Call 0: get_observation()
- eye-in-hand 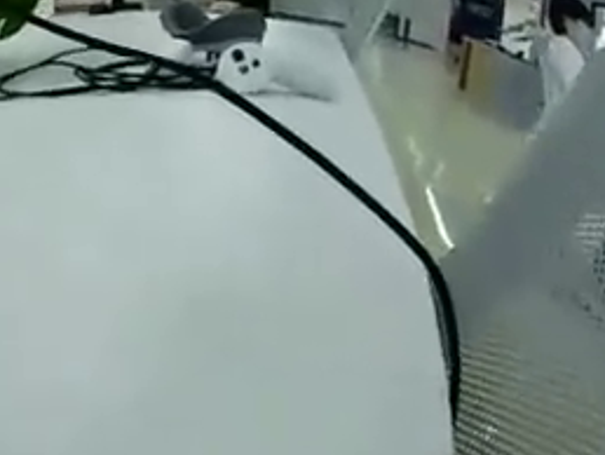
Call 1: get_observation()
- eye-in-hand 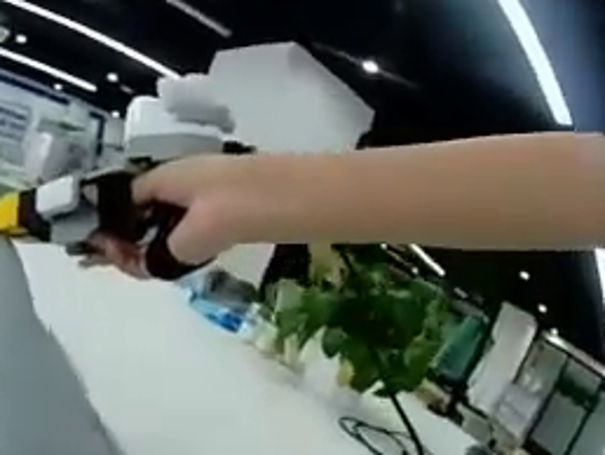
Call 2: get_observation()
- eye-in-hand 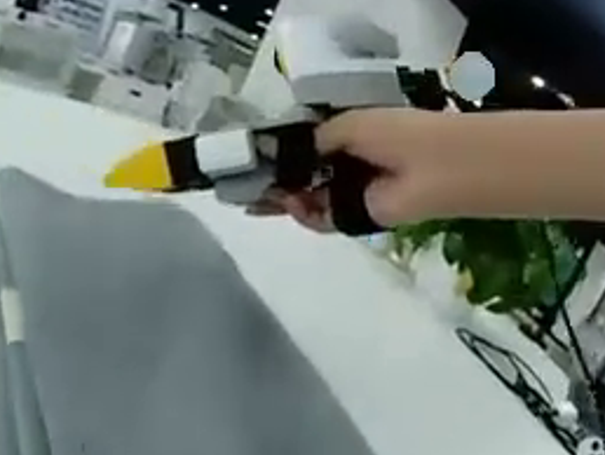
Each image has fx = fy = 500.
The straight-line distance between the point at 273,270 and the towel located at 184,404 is 30.3 cm.
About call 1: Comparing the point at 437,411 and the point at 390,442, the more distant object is the point at 437,411.
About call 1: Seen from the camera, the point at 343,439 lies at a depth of 70.1 cm.
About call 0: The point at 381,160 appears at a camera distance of 43.0 cm.
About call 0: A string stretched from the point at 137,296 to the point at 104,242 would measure 4.9 cm.
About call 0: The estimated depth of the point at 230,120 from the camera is 45.3 cm.
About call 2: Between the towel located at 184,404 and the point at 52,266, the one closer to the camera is the towel located at 184,404.
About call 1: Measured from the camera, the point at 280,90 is 387.1 cm away.
